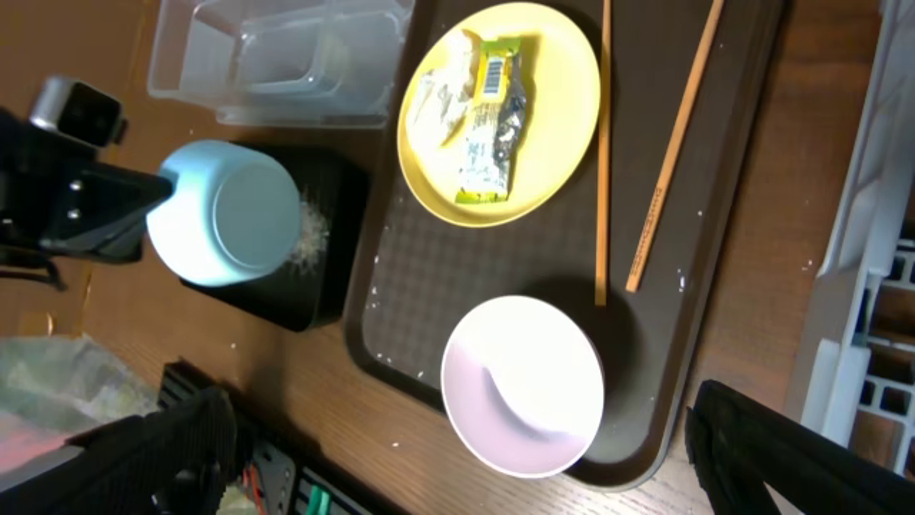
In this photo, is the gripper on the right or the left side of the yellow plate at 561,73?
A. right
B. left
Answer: B
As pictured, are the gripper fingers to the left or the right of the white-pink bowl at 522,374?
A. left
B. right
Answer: A
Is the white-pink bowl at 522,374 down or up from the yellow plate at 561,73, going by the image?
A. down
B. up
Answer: A
